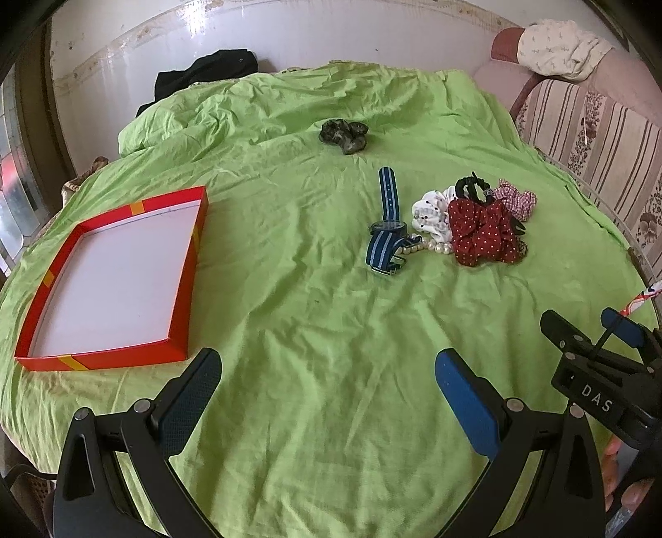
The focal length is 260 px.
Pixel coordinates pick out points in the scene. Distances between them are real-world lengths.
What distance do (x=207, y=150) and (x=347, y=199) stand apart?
1.294 ft

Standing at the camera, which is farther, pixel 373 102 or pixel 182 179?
pixel 373 102

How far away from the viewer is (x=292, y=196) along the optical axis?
0.335 m

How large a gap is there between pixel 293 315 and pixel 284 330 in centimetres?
1.8

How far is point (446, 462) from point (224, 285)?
231mm

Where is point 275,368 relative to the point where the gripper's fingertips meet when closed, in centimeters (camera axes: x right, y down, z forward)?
(-3.6, 2.8, 3.4)

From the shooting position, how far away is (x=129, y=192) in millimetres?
389

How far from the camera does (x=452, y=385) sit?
0.279 feet

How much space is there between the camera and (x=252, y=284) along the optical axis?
0.741ft

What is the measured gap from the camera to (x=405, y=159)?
435 mm

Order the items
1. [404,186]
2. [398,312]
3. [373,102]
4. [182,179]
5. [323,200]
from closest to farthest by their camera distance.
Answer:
[398,312], [323,200], [404,186], [182,179], [373,102]

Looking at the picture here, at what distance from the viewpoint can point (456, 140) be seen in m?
0.455

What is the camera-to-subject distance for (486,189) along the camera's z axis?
262 millimetres

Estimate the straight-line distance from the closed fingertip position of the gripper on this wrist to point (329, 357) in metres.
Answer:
0.047

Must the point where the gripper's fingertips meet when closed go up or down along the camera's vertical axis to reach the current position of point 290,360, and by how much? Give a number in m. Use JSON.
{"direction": "down", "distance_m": 0.023}

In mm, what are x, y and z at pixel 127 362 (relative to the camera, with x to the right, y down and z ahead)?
(-164, 69, 150)

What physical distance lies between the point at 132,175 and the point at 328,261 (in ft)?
1.699

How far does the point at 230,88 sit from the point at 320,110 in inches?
10.17

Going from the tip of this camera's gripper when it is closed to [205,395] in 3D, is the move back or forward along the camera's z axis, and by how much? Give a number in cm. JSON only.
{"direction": "back", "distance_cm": 4.5}

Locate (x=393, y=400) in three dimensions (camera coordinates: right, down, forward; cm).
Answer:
(4.2, 8.0, 14.9)

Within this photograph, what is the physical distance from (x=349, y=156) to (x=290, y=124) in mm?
190

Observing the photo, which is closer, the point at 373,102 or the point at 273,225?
the point at 273,225

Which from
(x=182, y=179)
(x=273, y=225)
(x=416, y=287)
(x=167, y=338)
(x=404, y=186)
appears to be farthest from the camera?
(x=182, y=179)

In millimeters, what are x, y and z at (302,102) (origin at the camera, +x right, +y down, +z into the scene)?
(-62, -401, 483)

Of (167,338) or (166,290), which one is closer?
(167,338)

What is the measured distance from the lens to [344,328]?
7.56 inches

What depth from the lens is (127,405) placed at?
0.131m
